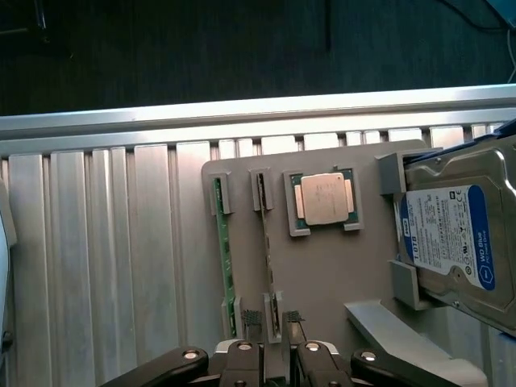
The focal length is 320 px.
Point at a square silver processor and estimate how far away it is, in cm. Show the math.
Position in the image: (325, 197)
Endpoints: (321, 174), (327, 223)
Size in the image = sqrt((327 - 321)^2 + (223 - 174)^2) = 49 px
Real size: about 4.2 cm
Depth = focal length * real size / size in the image = 320 * 4.2 / 49 = 27.4 cm
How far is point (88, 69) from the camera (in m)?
1.162
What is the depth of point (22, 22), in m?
1.043
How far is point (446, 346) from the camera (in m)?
0.287
